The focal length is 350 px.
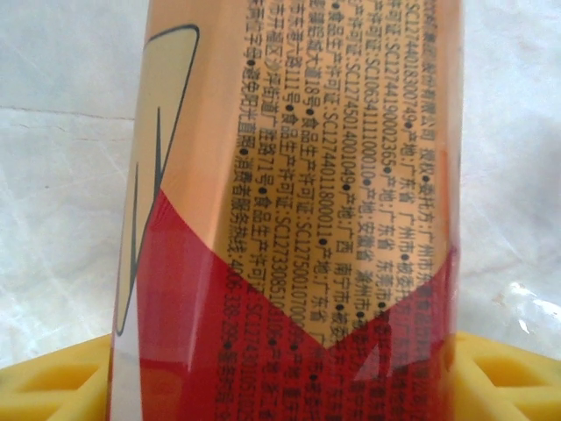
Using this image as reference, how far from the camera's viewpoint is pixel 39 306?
11.7 cm

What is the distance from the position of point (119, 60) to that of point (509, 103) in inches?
6.32

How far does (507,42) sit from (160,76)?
158 mm

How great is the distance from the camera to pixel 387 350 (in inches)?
2.15

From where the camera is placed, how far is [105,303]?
12.1 centimetres

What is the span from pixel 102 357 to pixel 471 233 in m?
0.142

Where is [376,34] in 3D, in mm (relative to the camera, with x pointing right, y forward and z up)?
(18, 60, 31)

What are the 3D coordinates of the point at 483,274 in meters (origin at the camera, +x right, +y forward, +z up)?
(0.089, 0.146, -0.027)

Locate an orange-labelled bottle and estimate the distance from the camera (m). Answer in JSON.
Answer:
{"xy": [298, 210], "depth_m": 0.056}

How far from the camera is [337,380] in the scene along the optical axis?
53 mm

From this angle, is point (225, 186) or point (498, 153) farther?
point (498, 153)

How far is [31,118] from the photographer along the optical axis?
11.7cm

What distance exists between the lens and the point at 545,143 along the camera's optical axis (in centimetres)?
15.2

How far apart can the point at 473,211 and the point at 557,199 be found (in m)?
0.043

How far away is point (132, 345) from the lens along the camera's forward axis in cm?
5.8

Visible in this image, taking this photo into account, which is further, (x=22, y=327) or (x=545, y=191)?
(x=545, y=191)

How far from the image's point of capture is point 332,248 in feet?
0.184

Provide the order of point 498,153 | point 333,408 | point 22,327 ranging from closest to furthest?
point 333,408, point 22,327, point 498,153
